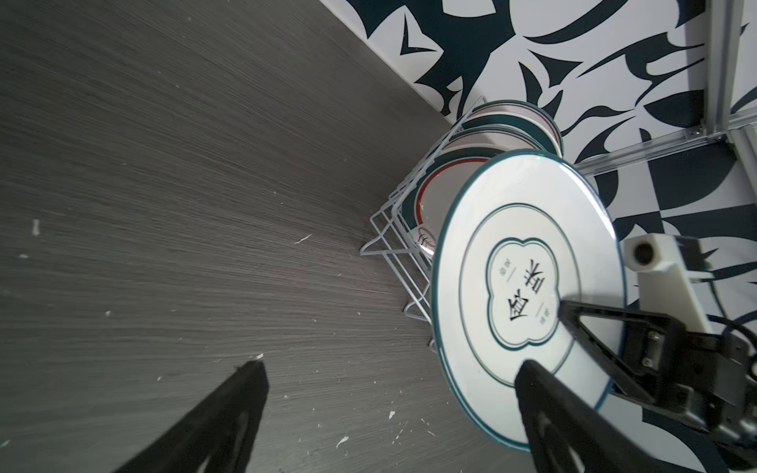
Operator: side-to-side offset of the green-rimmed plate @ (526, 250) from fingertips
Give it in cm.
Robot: Right 11.0 cm
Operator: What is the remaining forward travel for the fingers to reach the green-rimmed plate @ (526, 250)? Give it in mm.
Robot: About 114 mm
